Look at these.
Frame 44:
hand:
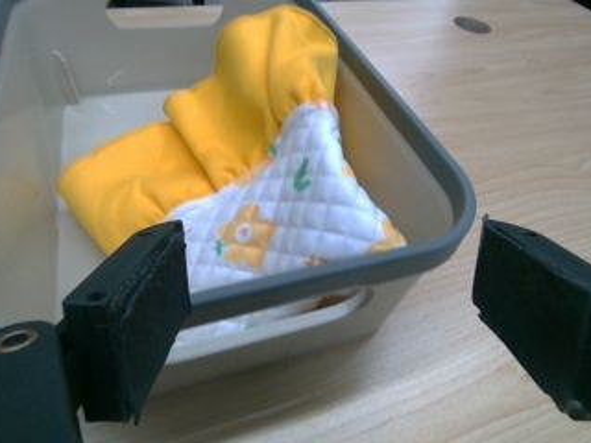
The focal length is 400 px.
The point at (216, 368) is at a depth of 0.172 m.
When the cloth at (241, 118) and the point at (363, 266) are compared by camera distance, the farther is the cloth at (241, 118).
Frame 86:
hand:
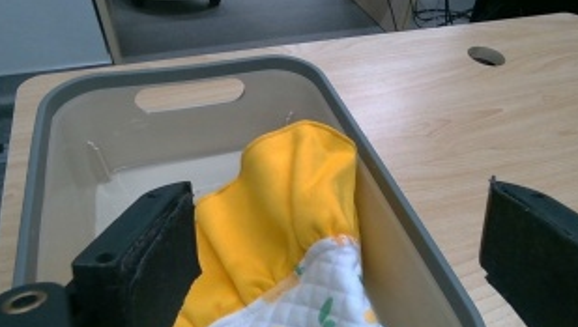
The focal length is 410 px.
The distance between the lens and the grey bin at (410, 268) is 0.218 m.
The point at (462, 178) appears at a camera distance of 0.364 m.
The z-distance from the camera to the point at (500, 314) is 0.271 m.
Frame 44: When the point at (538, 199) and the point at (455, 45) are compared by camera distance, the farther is the point at (455, 45).
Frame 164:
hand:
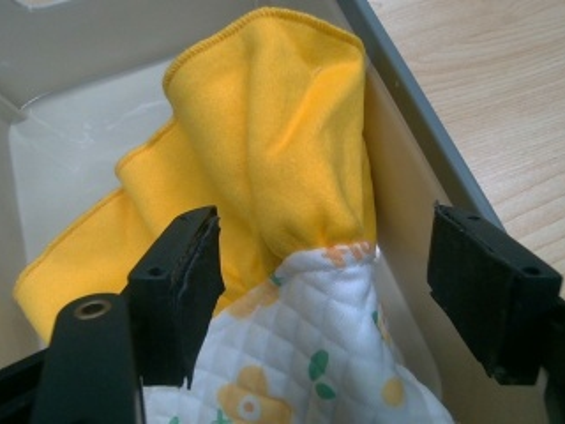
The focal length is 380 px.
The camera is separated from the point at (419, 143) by 0.129 m.
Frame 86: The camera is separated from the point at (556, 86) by 0.489 m.
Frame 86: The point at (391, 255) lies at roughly 0.235 m from the camera.
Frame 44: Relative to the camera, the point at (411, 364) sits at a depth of 0.205 m.
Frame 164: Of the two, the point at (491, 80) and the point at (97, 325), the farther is the point at (491, 80).
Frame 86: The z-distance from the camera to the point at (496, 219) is 0.090 m.
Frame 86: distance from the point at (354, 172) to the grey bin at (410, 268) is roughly 0.065 m
